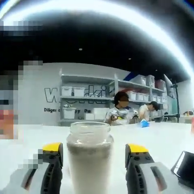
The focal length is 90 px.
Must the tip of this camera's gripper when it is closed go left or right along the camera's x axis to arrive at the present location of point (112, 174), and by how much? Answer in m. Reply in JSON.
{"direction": "right", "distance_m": 0.042}

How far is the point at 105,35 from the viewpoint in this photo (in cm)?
171.7

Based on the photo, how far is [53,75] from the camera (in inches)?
99.43

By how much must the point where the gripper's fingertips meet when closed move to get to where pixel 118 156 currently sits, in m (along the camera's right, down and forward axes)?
(0.084, 0.169, 0.155)

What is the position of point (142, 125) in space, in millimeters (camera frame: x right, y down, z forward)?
(509, 298, 809)

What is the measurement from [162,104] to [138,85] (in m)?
1.833

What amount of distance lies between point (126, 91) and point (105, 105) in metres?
0.969

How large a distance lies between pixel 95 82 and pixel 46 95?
1.623 m

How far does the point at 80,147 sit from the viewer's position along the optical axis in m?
0.094

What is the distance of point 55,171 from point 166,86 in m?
1.603

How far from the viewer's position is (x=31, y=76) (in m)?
2.096

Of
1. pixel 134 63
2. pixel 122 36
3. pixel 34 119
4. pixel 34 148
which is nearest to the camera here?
pixel 34 148

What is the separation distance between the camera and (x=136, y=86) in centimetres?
275.7

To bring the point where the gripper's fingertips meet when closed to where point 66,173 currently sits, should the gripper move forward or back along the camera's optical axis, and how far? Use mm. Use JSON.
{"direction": "forward", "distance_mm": 38}

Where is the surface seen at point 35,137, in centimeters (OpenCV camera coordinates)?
(-40.4, 25.1, 40.1)

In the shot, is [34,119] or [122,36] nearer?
[122,36]

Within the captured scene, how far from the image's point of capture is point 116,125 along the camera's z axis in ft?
3.224

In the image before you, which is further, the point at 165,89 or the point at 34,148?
the point at 165,89

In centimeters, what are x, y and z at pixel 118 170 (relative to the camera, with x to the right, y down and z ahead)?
(6.8, 22.2, 18.4)

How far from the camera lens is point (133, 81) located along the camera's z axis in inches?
131.18

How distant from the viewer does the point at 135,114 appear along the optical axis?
1.187m

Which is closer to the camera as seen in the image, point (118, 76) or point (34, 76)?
point (34, 76)

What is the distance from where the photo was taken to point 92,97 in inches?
85.87

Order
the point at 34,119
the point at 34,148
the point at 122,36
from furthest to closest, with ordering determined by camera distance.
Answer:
1. the point at 34,119
2. the point at 122,36
3. the point at 34,148

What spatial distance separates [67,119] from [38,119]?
1218 millimetres

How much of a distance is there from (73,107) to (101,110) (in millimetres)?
891

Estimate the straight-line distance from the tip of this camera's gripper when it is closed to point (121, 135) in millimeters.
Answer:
524
